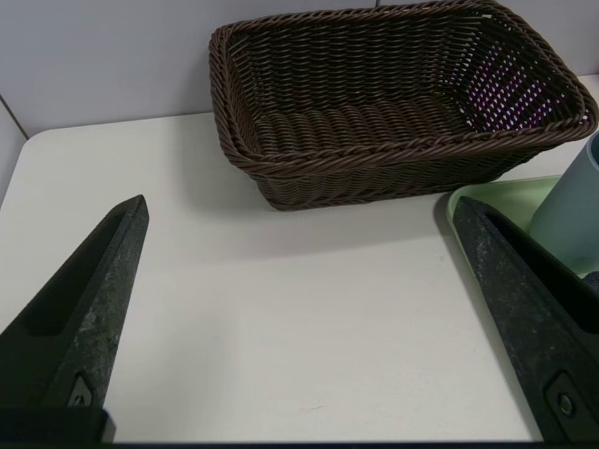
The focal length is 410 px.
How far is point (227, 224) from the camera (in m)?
0.384
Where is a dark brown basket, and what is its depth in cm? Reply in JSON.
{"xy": [401, 152], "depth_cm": 29.4}
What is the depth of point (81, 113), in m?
0.468
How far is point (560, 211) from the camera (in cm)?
30.5
